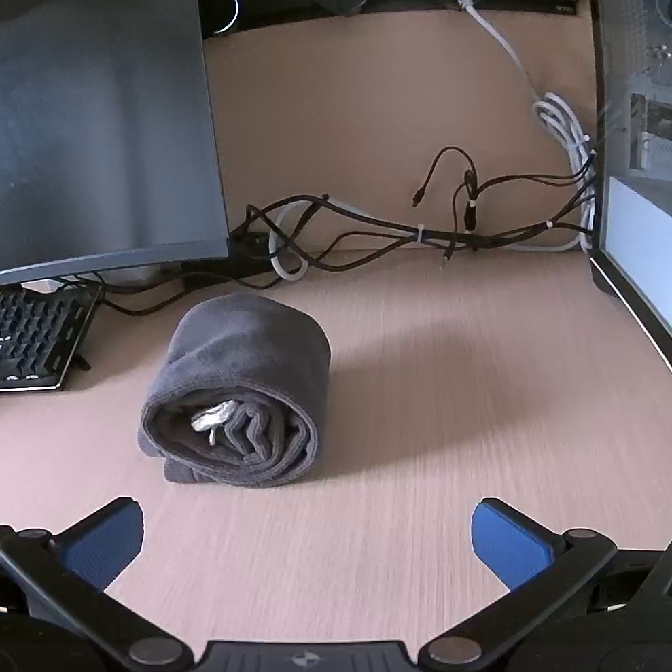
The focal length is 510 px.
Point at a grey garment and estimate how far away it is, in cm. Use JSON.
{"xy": [256, 352], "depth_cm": 31.0}
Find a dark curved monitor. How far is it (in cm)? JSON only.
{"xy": [18, 121], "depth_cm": 38.6}
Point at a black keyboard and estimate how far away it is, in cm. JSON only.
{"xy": [18, 340], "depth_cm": 46.5}
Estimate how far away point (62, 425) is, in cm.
41.1
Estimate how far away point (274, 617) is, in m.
0.244
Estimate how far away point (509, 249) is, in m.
0.565
